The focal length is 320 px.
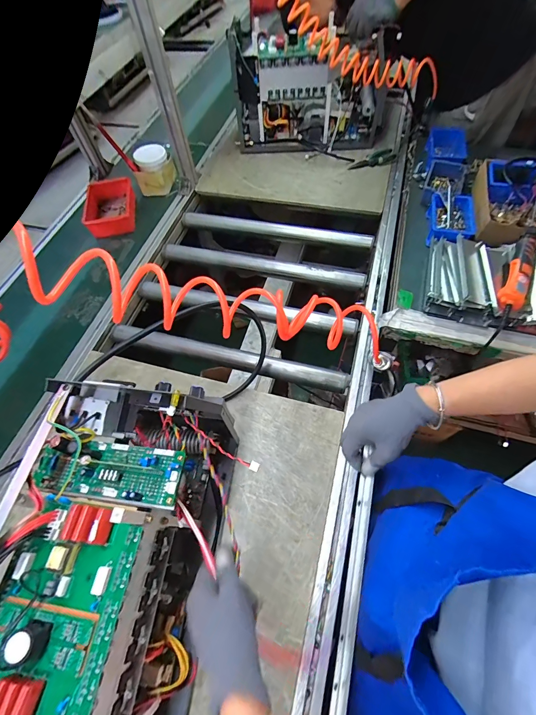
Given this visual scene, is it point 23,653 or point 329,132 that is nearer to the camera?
point 23,653

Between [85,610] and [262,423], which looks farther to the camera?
[262,423]

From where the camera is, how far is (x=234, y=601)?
333 mm

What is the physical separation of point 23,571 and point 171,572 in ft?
0.85

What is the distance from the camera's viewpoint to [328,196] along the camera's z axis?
3.217 feet

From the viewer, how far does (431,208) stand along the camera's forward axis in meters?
0.84

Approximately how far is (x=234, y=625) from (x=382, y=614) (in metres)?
0.17

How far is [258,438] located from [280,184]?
824 millimetres

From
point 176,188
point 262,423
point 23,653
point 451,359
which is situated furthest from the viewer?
point 176,188

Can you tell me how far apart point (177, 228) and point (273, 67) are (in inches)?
22.24

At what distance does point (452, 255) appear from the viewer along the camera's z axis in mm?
729

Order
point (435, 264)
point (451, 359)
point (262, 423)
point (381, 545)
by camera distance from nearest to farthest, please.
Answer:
1. point (381, 545)
2. point (262, 423)
3. point (435, 264)
4. point (451, 359)

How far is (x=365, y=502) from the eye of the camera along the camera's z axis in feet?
1.53

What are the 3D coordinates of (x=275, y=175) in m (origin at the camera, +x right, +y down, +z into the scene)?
(0.024, -0.593, 1.043)

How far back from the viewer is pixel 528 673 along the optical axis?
0.19m

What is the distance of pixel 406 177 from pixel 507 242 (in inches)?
16.19

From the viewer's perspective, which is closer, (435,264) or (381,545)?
(381,545)

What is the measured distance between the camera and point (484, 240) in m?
0.74

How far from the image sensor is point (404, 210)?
91.7 centimetres

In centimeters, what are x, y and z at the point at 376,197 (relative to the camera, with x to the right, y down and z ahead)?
(33.4, -49.5, 98.6)

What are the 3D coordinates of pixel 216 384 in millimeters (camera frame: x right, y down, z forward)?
(-112, 60, 694)

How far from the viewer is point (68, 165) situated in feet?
3.42

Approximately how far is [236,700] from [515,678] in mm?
220
